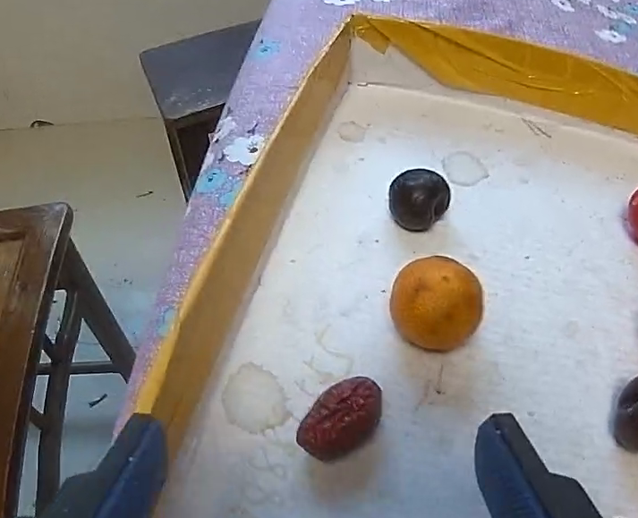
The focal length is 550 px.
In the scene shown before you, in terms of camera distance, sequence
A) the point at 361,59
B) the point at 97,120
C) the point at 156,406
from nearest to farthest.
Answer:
the point at 156,406 → the point at 361,59 → the point at 97,120

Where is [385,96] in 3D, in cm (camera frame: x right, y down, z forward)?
(3.5, -8.7, 28.5)

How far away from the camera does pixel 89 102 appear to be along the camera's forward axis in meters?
1.51

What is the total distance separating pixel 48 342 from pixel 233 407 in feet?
1.78

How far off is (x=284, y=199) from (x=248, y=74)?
133mm

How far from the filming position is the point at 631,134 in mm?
266

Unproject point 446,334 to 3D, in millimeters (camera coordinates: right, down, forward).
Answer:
(41, 24, 174)

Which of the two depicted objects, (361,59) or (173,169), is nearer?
(361,59)

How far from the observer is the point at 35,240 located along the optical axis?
1.995 ft

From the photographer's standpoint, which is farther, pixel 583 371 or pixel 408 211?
pixel 408 211

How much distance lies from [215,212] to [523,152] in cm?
15.4

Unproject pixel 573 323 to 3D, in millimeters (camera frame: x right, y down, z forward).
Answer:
(98, 24, 195)

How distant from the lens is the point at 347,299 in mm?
201

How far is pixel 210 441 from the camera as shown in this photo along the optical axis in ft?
0.54

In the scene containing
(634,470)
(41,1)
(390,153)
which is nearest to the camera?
(634,470)

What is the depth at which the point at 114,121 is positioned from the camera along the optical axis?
156.5 centimetres

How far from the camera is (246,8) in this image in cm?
126.6

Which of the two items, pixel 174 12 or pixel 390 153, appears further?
pixel 174 12

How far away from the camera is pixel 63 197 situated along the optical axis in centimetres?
138.6

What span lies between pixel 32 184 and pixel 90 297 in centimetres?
89.8

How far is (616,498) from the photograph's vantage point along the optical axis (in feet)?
0.49

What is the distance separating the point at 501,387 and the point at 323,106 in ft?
0.49

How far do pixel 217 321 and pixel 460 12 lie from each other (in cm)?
31.8
